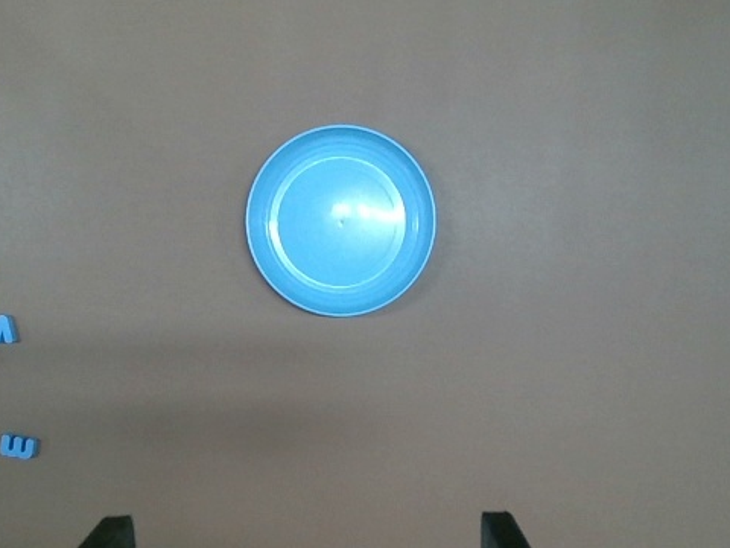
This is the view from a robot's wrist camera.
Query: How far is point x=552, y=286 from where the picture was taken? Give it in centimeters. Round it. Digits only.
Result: 65
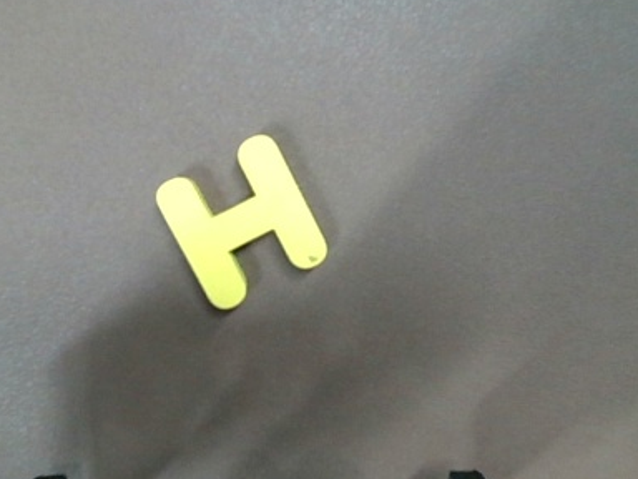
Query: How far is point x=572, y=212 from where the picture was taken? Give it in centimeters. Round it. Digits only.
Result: 15
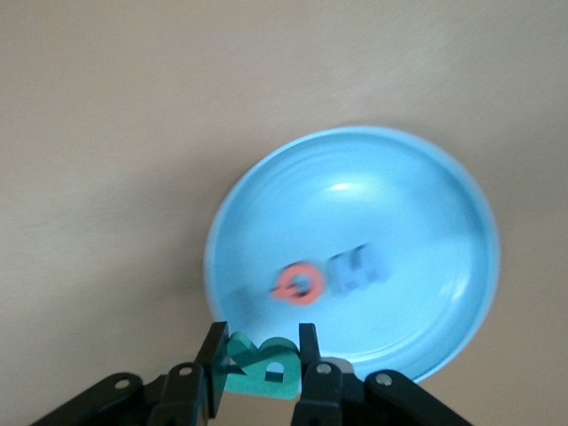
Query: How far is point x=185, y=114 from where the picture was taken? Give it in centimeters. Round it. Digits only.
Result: 24
